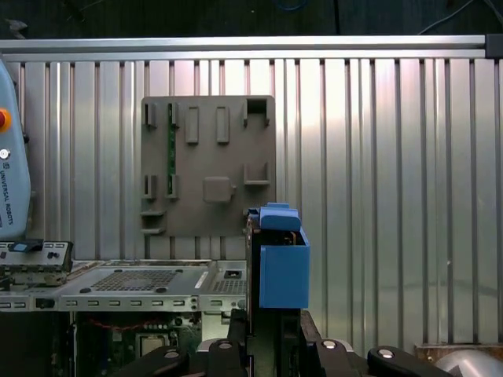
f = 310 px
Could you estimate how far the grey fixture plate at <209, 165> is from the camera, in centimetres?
47.8
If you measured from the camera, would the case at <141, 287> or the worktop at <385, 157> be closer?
case
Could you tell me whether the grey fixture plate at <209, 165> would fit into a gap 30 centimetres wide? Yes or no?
Yes
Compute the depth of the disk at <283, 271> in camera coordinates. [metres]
0.122
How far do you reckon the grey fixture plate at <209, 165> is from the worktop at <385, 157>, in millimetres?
276
